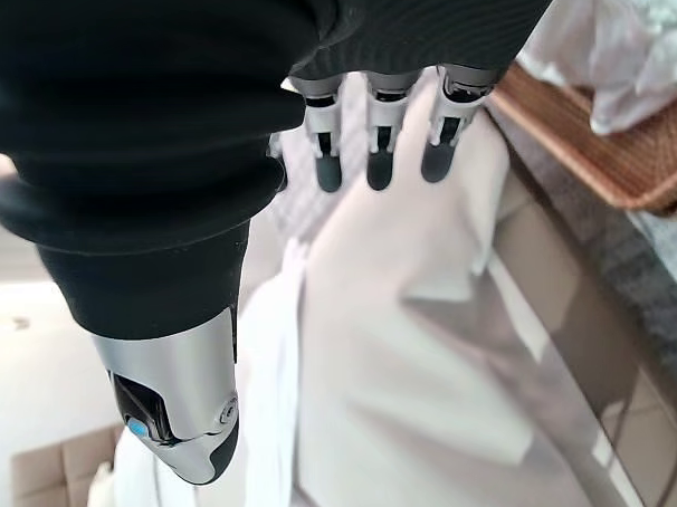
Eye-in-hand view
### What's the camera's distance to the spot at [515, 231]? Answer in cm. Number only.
40.0

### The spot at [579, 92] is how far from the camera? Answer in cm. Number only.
43.4

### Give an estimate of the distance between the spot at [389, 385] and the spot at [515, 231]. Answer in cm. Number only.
22.3

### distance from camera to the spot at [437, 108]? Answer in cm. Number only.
14.7

